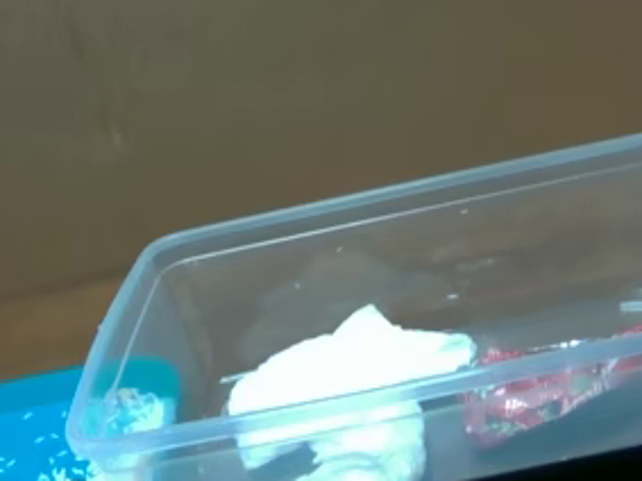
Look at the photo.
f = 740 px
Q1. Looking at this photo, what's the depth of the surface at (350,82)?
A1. 23.0 in.

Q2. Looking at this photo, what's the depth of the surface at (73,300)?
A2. 24.7 in.

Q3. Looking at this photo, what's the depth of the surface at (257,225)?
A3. 16.9 in.

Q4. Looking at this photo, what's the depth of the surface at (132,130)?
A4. 23.6 in.

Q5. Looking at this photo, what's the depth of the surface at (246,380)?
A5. 17.3 in.

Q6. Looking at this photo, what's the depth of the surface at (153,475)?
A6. 11.0 in.

